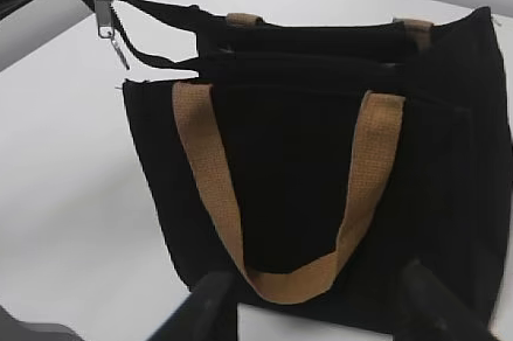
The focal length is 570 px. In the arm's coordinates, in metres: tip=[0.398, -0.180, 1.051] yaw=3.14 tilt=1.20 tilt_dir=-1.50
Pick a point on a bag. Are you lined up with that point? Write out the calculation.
Bag: pixel (437, 172)
Going straight down, the gripper lands: below the image
Error right in the image ≈ 0.053 m
Error up in the image ≈ 0.183 m
Image right, in the arm's axes = (cos(yaw), sin(yaw)) = (cos(3.14), sin(3.14)) = (-1.000, 0.002)
Image up, in the arm's axes = (-sin(yaw), cos(yaw)) = (-0.002, -1.000)
Move = error right × image right + error up × image up = 0.053 × (-1.000, 0.002) + 0.183 × (-0.002, -1.000) = (-0.053, -0.183) m
New position = tip + move = (0.398, -0.180) + (-0.053, -0.183) = (0.345, -0.363) m
Length of the move = √((-0.053)² + (-0.183)²) = 0.191 m
Lined up (within 0.02 m)? 0.191 ≥ 0.02, so no
